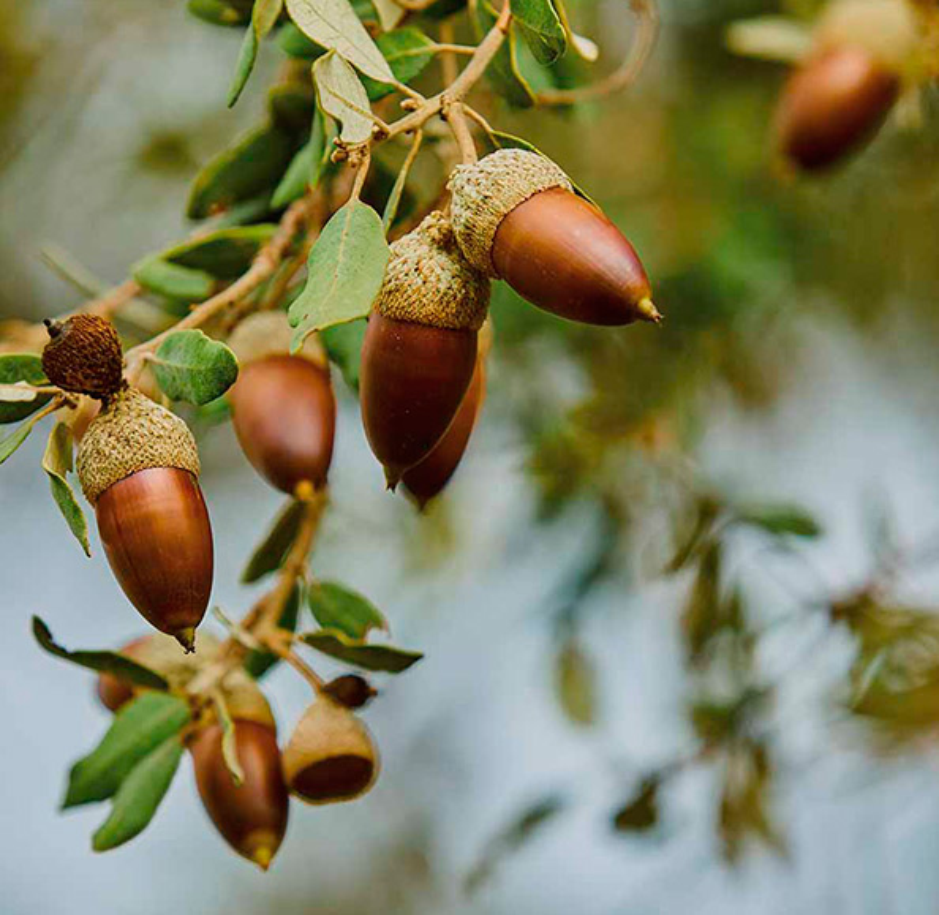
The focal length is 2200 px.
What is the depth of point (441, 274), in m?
0.288
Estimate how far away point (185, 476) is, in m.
0.293
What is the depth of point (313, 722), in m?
0.334
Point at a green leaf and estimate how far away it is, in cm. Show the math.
Location: (342, 272)
Opposite edges: (294, 351), (372, 209)
Size in the image = √((372 - 294)² + (351 - 209)²) = 162 px
True size ≈ 2.0 cm
Distance = focal length · true size / size in the image = 2200 · 2.0 / 162 = 27.2 cm
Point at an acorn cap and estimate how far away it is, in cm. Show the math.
Location: (497, 196)
Opposite edges: (457, 240), (536, 154)
Size in the image = √((536 - 457)² + (240 - 154)²) = 117 px
True size ≈ 1.5 cm
Distance = focal length · true size / size in the image = 2200 · 1.5 / 117 = 28.2 cm
